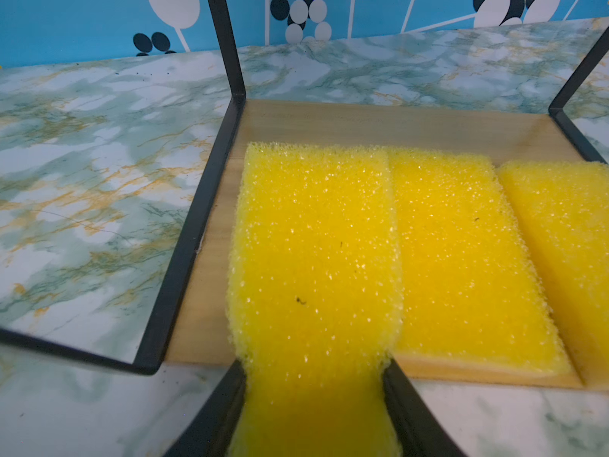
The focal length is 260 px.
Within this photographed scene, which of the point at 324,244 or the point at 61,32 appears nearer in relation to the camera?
the point at 324,244

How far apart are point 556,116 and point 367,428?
28.2cm

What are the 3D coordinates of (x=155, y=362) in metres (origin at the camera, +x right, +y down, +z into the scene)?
(-0.065, 0.054, 0.119)

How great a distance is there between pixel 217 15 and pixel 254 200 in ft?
0.504

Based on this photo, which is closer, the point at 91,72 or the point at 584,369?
the point at 584,369

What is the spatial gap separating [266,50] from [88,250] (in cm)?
27.0

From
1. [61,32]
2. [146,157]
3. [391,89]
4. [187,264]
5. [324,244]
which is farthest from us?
[61,32]

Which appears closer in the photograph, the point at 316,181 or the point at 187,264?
the point at 316,181

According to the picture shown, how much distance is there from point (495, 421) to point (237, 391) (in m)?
0.118

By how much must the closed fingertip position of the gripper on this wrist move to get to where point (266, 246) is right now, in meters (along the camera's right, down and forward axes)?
(-0.017, -0.039, 0.003)

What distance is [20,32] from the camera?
0.962 ft

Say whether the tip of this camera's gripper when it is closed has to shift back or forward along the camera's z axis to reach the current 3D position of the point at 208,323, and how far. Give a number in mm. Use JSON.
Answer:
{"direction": "forward", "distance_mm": 33}

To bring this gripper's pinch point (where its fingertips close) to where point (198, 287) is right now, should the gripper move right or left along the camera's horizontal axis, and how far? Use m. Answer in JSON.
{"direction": "left", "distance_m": 0.059}

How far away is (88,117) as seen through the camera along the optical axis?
0.235 m

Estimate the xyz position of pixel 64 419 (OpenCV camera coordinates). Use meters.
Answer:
(-0.105, 0.077, 0.122)

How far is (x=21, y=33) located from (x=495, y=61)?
553 millimetres

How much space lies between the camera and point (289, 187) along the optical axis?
0.368 feet

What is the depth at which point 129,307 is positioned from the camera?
0.480 feet

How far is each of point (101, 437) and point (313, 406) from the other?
0.102m

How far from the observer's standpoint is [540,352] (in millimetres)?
103

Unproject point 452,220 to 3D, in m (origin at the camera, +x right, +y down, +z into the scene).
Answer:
(0.078, -0.004, 0.132)

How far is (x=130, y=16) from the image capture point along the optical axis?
30.0 cm

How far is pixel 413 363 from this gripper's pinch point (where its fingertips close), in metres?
0.050

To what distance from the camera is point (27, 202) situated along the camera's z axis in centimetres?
18.5

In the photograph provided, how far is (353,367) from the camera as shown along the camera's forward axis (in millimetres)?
84

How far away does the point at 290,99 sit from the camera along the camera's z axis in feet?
0.808

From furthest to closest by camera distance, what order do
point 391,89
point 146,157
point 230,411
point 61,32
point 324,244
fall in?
point 61,32 > point 391,89 > point 146,157 > point 324,244 > point 230,411
